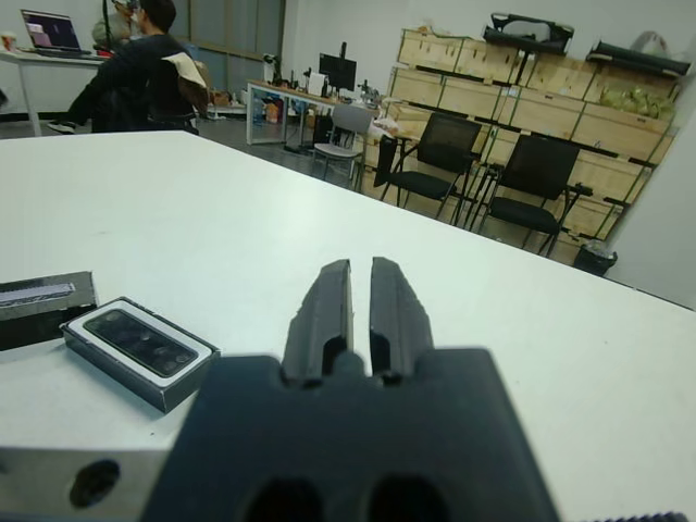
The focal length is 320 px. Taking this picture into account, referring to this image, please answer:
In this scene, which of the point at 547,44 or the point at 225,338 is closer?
the point at 225,338

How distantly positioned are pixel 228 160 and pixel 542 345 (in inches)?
27.86

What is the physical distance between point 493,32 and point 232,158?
2.511 metres

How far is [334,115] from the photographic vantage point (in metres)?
2.709

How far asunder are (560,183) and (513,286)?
2228 mm

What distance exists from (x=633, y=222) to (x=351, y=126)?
216.5 cm

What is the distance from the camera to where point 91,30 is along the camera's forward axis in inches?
115.41

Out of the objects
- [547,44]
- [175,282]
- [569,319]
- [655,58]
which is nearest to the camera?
[175,282]

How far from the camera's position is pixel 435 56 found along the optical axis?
262.3cm

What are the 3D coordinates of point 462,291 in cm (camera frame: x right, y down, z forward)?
(13.8, 1.7, 43.0)

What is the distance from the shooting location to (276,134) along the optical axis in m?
4.030

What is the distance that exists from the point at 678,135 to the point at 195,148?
2718 millimetres

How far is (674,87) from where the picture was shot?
78.42 inches

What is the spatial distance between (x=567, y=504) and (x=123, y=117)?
8.593ft

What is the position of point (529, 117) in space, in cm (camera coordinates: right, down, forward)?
(125.3, -118.9, 237.2)

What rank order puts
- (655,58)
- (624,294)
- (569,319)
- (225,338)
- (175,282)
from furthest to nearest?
(655,58) > (624,294) > (569,319) > (175,282) > (225,338)

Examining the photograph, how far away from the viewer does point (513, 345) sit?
1.158 feet

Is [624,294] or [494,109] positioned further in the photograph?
[494,109]

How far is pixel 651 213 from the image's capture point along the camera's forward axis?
2.065 m

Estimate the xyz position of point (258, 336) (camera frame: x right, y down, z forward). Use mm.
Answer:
(-90, 52, 289)

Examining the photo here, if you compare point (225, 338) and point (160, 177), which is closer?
point (225, 338)

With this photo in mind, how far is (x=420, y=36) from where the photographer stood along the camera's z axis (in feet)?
8.653

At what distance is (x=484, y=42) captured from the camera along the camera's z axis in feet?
7.994
